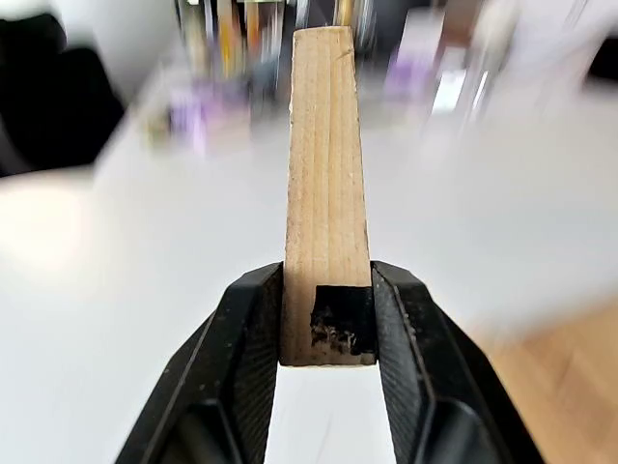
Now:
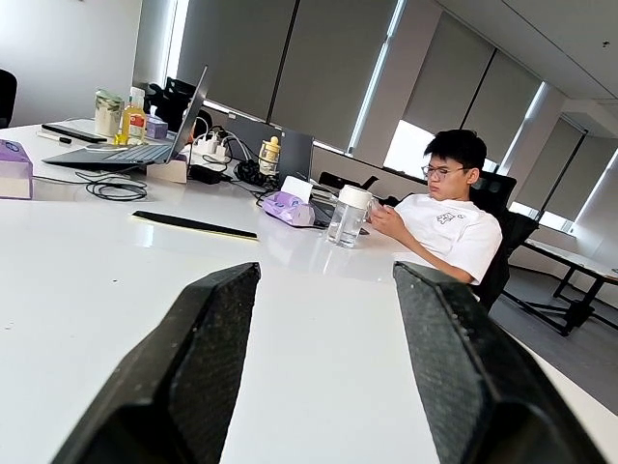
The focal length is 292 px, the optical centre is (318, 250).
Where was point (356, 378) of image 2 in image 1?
[548, 245]
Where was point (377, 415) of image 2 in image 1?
[579, 261]
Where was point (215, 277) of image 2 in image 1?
on the gripper
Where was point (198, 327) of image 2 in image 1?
on the gripper
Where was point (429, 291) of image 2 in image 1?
on the gripper
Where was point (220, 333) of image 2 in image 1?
on the gripper
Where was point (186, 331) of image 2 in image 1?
on the gripper
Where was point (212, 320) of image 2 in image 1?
on the gripper
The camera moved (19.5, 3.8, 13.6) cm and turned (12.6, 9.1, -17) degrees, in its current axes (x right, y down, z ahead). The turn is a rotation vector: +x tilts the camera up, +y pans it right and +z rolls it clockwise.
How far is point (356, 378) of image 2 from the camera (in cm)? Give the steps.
Match in image 1: (548, 245)
Lens distortion: small
Corrected for the turn = (548, 245) rotated by (-12.6, -9.1, 17) degrees = (472, 364)
Parallax in x = 472 - 356 = 116 px
Pixels from centre = 472 - 318 = 154 px
Depth = (focal length × move right - pixels from centre × move ahead) / parallax = (292 × 19.5 - 154 × 13.6) / 116 = (5694 - 2094.4) / 116 = 3599.6 / 116 = 31.0 cm
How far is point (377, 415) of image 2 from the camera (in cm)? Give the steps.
Match in image 1: (579, 261)
Lens distortion: small
Corrected for the turn = (579, 261) rotated by (-12.6, -9.1, 17) degrees = (496, 387)
Parallax in x = 496 - 377 = 119 px
Pixels from centre = 496 - 318 = 178 px
Depth = (focal length × move right - pixels from centre × move ahead) / parallax = (292 × 19.5 - 178 × 13.6) / 119 = (5694 - 2420.8) / 119 = 3273.2 / 119 = 27.5 cm
